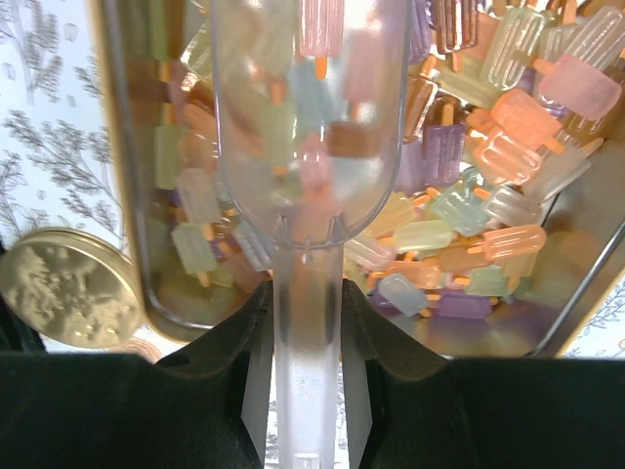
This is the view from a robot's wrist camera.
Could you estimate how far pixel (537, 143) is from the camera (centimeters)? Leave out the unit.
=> 15.5
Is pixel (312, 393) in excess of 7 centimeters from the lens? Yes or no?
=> Yes
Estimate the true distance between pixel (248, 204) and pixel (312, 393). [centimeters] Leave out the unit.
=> 6.5
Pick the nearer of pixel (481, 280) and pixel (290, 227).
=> pixel (290, 227)
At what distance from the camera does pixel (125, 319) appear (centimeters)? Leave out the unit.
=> 22.9
